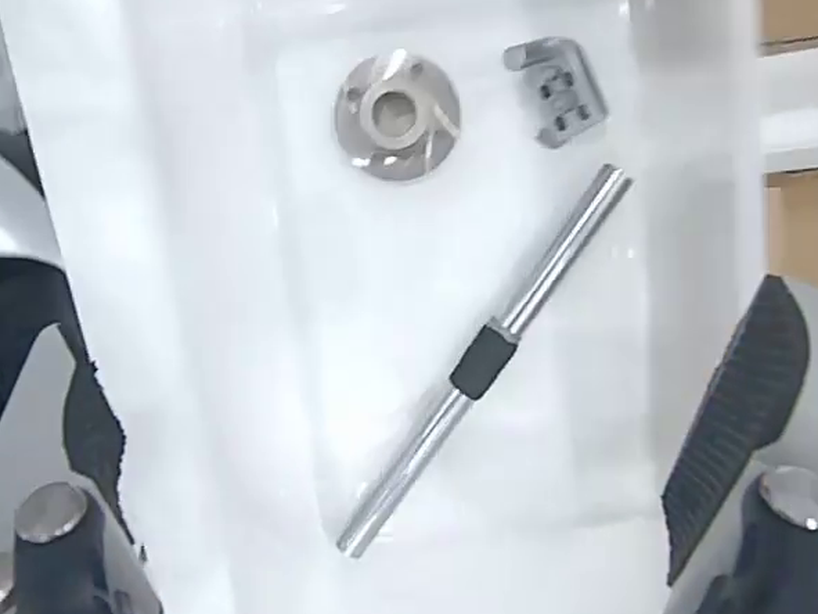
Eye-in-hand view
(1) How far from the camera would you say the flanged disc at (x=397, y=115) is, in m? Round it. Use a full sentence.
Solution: The camera sees the flanged disc at (x=397, y=115) at a depth of 0.30 m.
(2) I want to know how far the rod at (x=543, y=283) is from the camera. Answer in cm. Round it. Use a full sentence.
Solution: The camera is separated from the rod at (x=543, y=283) by 31 cm.
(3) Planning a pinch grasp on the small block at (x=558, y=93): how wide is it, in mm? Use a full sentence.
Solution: To grasp the small block at (x=558, y=93), the gripper must open about 30 mm.
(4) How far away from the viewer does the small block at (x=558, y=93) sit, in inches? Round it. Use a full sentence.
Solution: The small block at (x=558, y=93) is at a depth of 12 in.
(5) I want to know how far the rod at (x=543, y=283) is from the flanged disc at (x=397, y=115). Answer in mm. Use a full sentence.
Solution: distance from the rod at (x=543, y=283) to the flanged disc at (x=397, y=115) is roughly 103 mm
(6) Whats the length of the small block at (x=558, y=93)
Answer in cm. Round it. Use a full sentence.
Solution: The longest measurement of the small block at (x=558, y=93) is around 5 cm.
